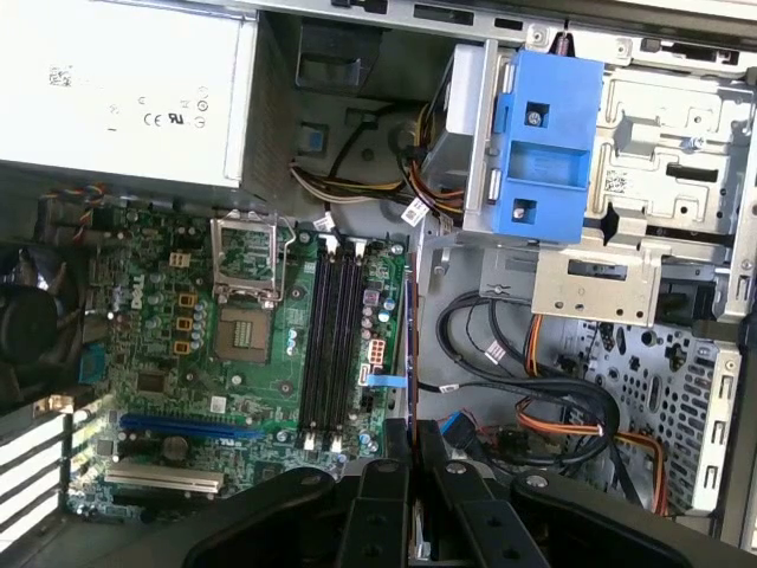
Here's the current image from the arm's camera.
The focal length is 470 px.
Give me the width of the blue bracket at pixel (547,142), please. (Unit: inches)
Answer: 2
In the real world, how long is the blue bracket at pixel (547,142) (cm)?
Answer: 8
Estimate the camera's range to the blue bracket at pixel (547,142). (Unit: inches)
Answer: 8
